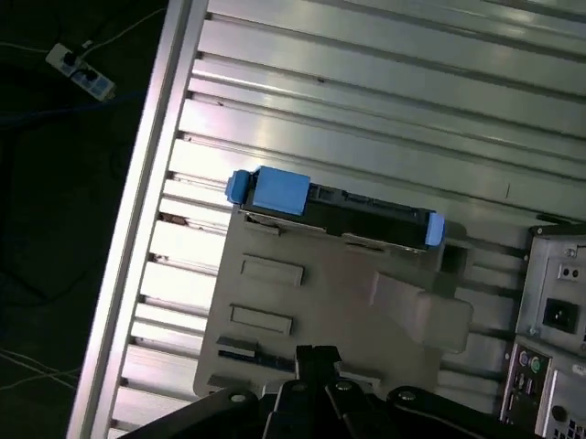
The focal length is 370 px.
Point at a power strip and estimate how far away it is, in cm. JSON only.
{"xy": [101, 87], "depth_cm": 114.6}
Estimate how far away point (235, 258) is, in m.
0.333
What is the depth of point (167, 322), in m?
0.341
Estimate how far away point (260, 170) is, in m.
0.185
